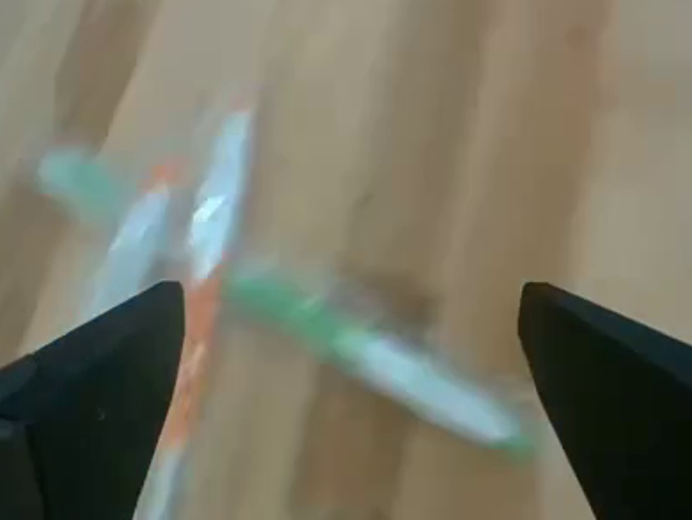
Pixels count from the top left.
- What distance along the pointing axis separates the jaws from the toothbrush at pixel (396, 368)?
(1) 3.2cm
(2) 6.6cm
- 2
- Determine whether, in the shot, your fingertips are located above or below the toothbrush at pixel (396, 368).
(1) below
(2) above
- 2
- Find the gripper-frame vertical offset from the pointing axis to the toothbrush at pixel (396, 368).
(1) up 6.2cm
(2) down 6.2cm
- 2
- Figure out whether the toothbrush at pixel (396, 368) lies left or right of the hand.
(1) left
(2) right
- 2
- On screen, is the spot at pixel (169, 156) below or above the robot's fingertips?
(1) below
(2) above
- 2
